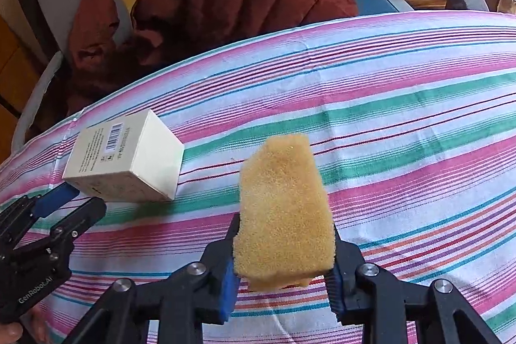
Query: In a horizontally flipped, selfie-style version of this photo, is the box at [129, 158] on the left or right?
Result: Right.
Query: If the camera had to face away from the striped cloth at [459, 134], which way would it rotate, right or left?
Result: Left.
